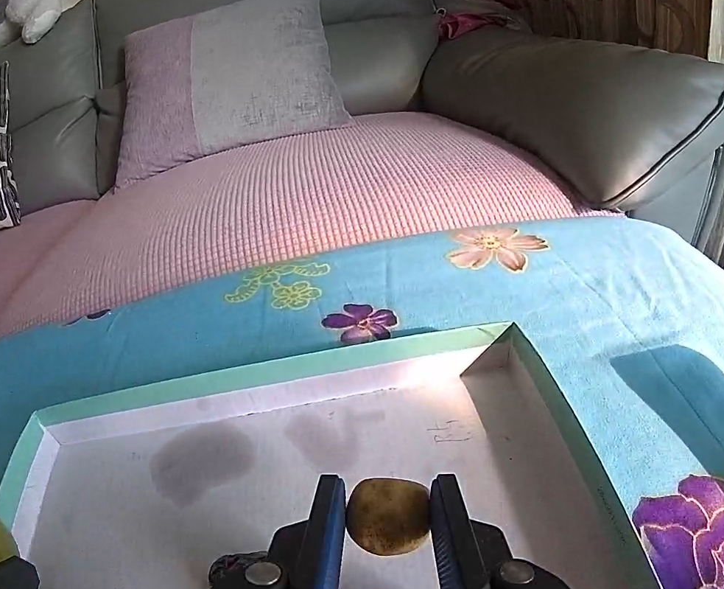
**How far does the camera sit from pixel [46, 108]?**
31.9 in

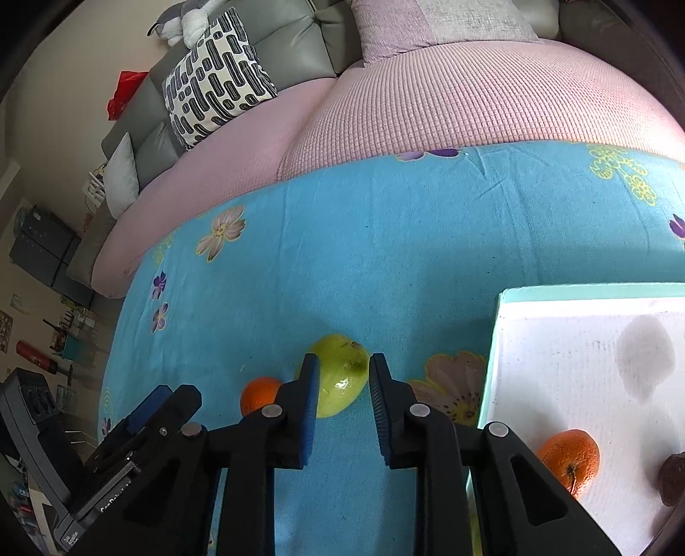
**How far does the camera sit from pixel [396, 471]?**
4.6 in

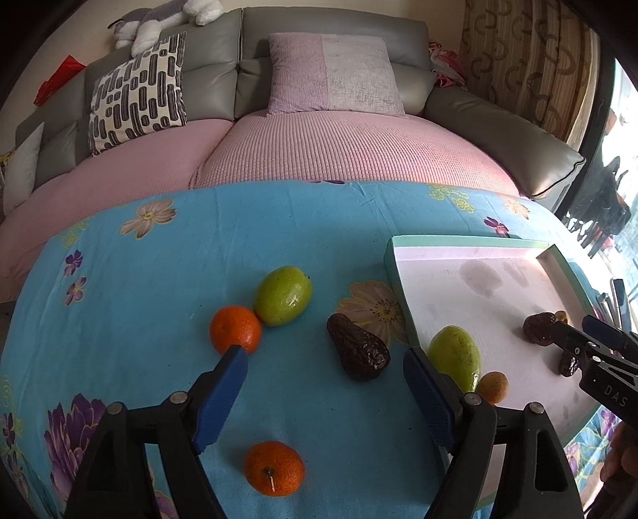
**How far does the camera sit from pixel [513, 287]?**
8.8 in

